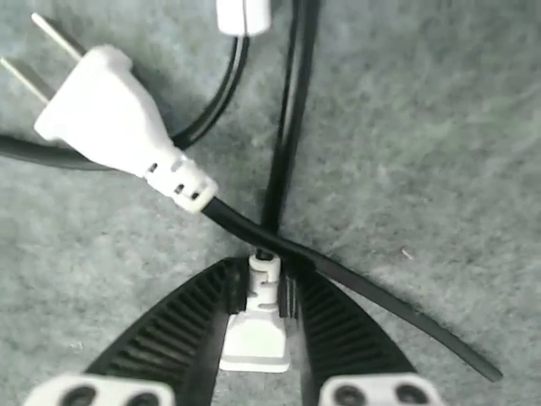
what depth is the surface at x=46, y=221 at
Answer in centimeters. 10.9cm
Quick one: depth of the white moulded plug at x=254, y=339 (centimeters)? 11.8cm
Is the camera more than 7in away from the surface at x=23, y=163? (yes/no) no
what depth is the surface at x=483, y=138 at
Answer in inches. 3.8in
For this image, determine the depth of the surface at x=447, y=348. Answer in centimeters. 13.7cm
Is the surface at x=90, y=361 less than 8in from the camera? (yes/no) yes
